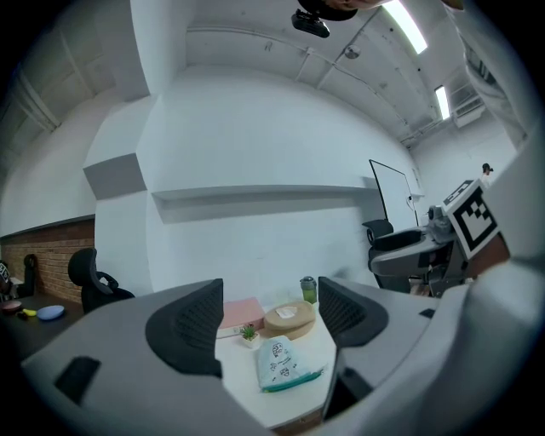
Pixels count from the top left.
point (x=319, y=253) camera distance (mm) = 947
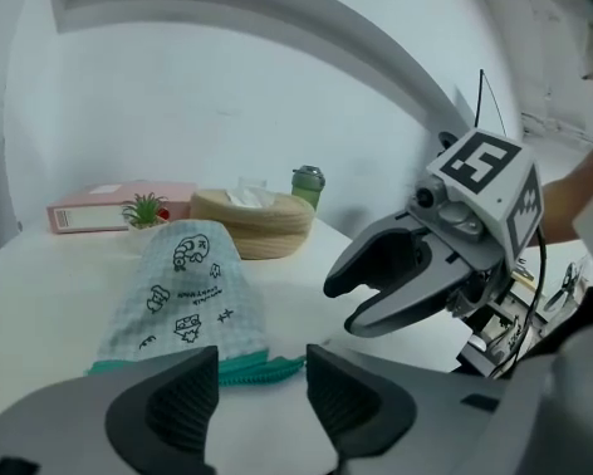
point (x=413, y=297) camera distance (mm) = 121
